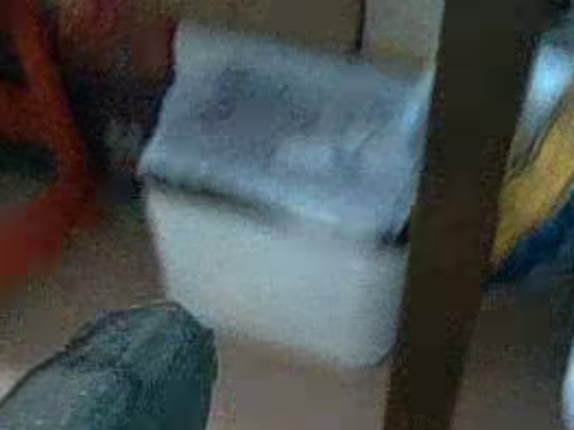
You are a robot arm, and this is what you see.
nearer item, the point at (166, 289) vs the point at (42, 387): The point at (42, 387).
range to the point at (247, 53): 45.2 inches.
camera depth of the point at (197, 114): 41.5 inches.
